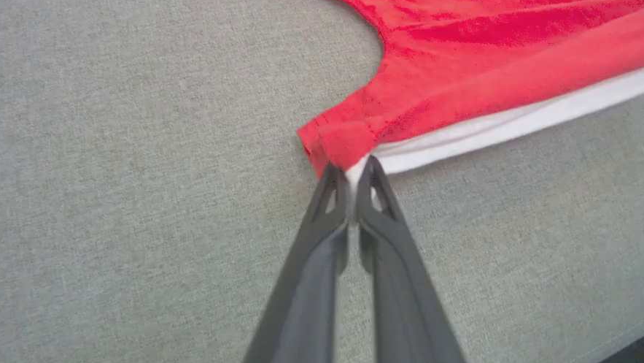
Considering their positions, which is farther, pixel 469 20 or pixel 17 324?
pixel 469 20

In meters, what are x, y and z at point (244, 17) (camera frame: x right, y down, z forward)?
(-0.055, -0.116, 0.242)

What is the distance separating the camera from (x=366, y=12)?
0.798 ft

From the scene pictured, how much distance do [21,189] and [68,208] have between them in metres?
0.030

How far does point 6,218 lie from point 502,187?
0.297m

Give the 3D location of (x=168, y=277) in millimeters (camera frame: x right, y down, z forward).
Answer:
(-84, 52, 206)

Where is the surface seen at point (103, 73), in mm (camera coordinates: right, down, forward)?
(-139, -69, 226)

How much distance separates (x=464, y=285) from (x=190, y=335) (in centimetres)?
15.9

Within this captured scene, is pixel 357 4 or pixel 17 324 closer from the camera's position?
pixel 17 324

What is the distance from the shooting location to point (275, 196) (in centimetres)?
21.7

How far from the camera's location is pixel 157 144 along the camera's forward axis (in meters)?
0.218

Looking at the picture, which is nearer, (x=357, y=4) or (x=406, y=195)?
(x=406, y=195)

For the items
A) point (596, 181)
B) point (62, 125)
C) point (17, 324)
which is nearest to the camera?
point (17, 324)

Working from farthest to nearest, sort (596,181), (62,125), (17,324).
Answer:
(596,181) → (62,125) → (17,324)

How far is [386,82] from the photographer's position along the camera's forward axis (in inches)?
9.01

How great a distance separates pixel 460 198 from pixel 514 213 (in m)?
0.039

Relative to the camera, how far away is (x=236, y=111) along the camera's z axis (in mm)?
225

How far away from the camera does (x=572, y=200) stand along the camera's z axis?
237 mm

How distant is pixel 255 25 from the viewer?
24.0 cm

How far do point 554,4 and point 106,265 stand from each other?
0.335m

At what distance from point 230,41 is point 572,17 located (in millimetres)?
245

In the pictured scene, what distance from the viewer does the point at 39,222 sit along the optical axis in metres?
0.204

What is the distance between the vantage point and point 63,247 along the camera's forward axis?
20.3cm
